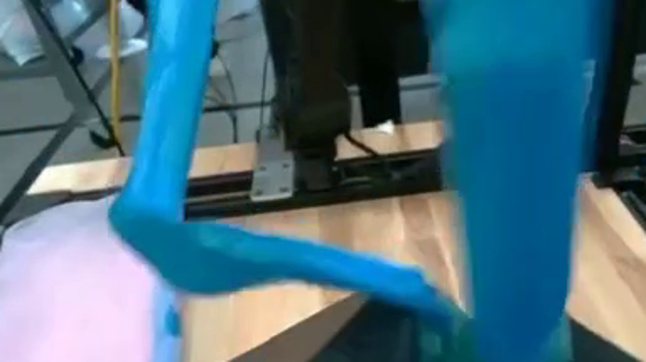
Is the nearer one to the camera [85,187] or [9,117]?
[85,187]

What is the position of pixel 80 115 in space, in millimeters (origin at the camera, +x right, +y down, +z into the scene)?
(-1027, -278, 2556)

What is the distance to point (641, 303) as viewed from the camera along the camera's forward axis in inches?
18.77

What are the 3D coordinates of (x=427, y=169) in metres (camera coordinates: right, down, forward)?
(0.133, -0.015, 0.680)

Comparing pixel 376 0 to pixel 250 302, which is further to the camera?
pixel 376 0

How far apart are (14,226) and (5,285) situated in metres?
0.111

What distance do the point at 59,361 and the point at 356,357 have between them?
0.512 meters

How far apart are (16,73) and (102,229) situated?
6.592 ft

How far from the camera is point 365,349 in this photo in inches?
2.81

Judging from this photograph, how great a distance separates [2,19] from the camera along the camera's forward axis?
2348mm

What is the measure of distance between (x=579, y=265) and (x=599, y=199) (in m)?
0.123

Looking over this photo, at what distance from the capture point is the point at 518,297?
0.200 feet

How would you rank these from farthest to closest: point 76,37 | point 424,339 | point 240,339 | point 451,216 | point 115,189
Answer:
point 76,37, point 115,189, point 451,216, point 240,339, point 424,339

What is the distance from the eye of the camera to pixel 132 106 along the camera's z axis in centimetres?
273.5

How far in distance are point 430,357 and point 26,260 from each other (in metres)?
0.643

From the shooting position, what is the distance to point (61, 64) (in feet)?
7.959

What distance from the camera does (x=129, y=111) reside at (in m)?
2.692

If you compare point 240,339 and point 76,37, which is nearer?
point 240,339

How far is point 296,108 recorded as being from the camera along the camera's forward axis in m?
0.601

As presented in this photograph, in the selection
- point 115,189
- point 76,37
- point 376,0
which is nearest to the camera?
point 115,189

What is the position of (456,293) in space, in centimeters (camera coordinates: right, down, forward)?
(13.4, 11.3, 53.0)

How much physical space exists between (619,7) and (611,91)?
9.7cm

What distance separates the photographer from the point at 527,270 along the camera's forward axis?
59mm
